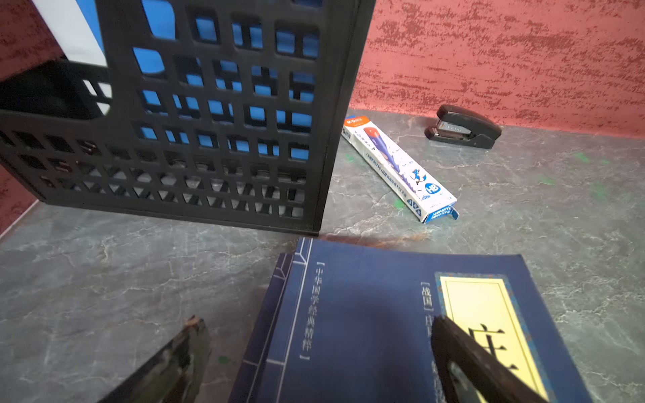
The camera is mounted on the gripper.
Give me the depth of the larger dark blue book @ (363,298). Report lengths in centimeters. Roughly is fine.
13 cm
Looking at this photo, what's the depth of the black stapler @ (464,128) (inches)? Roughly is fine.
14 in
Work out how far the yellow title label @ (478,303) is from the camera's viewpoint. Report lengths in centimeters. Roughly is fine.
11 cm
